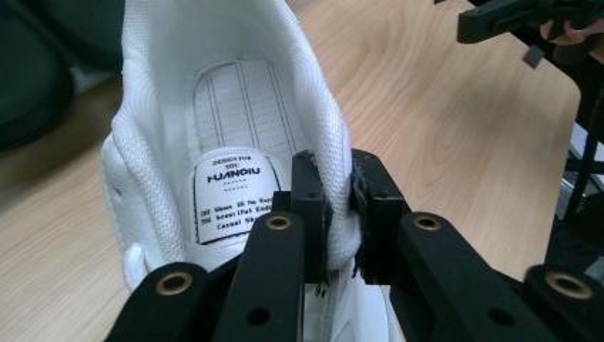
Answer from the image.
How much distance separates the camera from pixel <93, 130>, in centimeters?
20.9 centimeters.
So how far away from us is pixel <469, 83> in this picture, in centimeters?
34.7 centimeters.
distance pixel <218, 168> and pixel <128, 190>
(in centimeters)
3.2 centimeters.
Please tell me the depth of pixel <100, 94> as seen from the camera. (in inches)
8.7 inches.
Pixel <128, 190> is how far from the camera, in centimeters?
9.6 centimeters.
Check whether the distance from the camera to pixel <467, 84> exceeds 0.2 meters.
Yes.
